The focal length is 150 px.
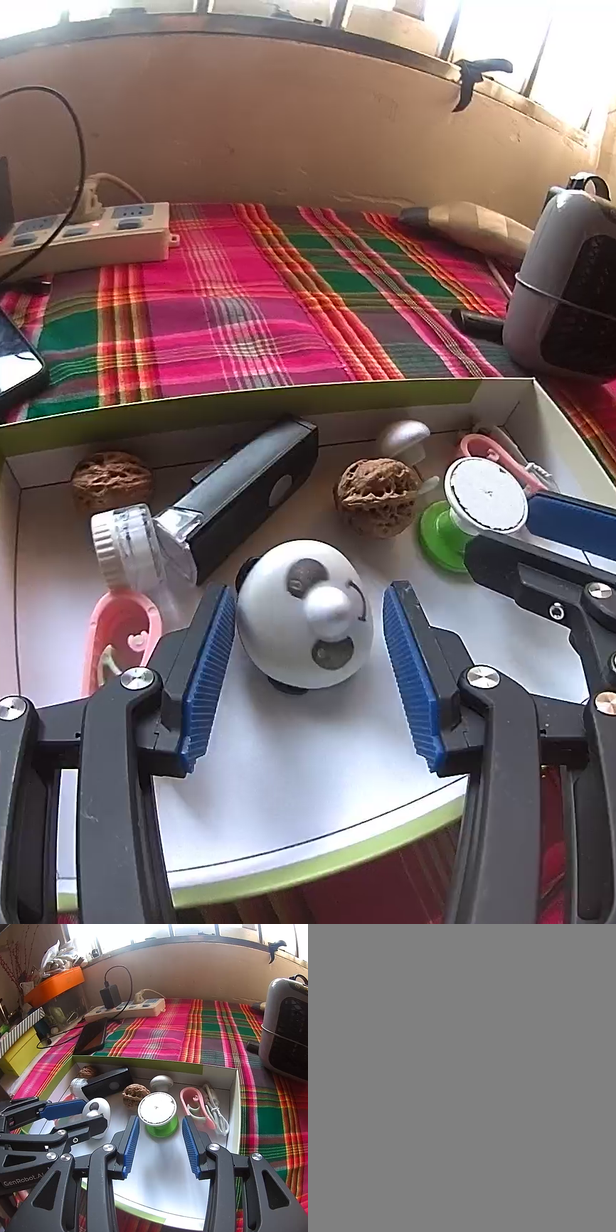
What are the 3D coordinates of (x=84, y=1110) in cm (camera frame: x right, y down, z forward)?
(-8.0, 3.6, 15.0)

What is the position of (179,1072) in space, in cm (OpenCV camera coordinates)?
(2.9, -0.6, 16.4)

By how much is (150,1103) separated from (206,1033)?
190mm

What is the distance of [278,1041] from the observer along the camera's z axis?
12.4 centimetres

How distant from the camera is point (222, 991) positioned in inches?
14.44

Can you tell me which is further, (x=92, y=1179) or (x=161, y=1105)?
(x=161, y=1105)

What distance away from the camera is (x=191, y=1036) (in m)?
0.250

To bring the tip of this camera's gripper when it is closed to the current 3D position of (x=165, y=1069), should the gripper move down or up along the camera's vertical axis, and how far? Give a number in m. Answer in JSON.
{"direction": "up", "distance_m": 0.051}

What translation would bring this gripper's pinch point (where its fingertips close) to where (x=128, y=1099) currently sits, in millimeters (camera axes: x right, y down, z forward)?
(-32, -19, 22)

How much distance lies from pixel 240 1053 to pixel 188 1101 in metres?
0.131

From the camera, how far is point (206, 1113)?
126mm

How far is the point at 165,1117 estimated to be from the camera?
11.6cm

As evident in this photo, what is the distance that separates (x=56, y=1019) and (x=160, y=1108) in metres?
0.548

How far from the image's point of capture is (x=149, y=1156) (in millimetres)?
125

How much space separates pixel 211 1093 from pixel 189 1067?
37 millimetres

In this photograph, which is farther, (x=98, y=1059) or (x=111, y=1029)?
(x=111, y=1029)

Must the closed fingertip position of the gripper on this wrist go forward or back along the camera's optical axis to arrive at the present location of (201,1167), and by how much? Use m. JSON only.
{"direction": "back", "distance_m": 0.063}

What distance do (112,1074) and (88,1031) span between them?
235 millimetres

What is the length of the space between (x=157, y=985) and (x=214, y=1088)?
42.5 cm

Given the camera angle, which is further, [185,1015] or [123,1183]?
[185,1015]

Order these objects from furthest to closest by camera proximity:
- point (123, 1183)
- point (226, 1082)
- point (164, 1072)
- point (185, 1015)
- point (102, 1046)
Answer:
point (185, 1015), point (102, 1046), point (164, 1072), point (226, 1082), point (123, 1183)

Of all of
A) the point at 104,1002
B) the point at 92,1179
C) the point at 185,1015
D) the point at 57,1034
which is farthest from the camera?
the point at 57,1034

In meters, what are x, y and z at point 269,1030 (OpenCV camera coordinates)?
(0.140, -0.060, 0.128)

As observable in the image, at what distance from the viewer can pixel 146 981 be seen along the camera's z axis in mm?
427

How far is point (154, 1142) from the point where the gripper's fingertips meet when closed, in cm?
2.4

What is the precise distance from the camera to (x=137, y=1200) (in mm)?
96

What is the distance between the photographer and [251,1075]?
16.6cm
